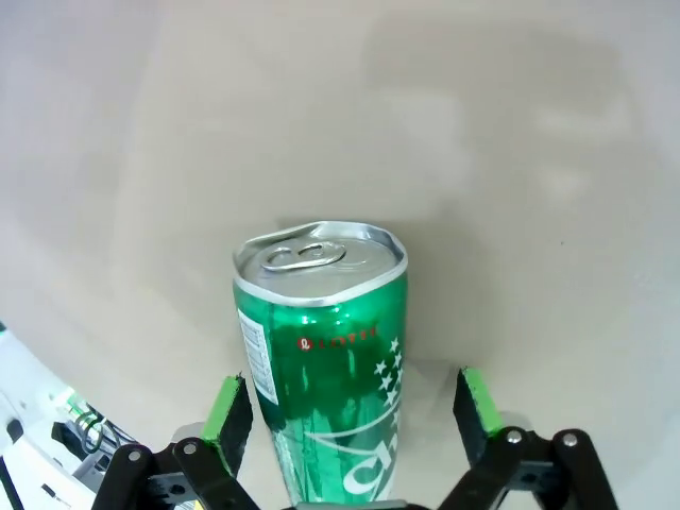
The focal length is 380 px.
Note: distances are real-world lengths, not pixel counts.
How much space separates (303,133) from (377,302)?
0.208ft

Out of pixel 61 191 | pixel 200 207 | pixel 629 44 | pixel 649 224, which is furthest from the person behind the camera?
pixel 61 191

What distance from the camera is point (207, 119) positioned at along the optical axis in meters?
0.135

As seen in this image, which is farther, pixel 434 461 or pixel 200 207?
pixel 434 461

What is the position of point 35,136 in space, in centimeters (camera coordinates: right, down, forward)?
(-17.4, -7.0, 16.2)

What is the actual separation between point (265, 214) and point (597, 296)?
0.132 metres

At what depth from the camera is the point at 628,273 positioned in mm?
117

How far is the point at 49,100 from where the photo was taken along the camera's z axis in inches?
5.90

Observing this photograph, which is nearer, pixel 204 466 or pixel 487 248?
pixel 204 466

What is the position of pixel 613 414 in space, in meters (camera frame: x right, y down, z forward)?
(0.131, 0.075, 0.143)

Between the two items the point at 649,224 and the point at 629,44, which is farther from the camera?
the point at 649,224

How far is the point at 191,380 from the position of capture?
0.205 metres

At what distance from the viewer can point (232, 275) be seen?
163 mm

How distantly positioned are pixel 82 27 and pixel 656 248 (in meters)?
0.261

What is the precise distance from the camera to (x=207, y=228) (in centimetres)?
15.6

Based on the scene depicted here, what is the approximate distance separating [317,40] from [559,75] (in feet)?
0.259

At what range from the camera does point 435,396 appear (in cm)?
16.3

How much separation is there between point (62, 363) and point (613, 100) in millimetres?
383

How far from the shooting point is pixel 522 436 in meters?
0.092

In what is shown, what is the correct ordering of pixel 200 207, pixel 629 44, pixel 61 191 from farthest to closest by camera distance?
pixel 61 191, pixel 200 207, pixel 629 44

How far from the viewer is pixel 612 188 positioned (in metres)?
0.107

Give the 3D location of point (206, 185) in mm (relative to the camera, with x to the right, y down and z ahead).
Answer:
(-54, -30, 147)

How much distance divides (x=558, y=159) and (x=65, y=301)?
0.284 m
